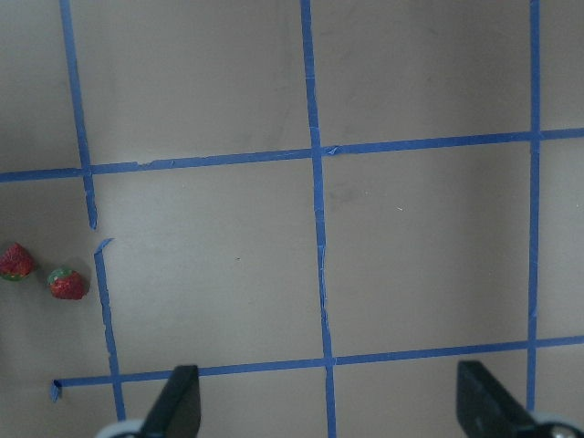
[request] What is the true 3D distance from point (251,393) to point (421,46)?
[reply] Best guess: 16.8 inches.
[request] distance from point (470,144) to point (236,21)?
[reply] 10.8 inches
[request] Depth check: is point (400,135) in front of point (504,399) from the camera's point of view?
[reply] No.
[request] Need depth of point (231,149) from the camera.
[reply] Somewhere near 17.6 inches.
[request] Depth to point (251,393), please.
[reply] It's 19.5 inches away.
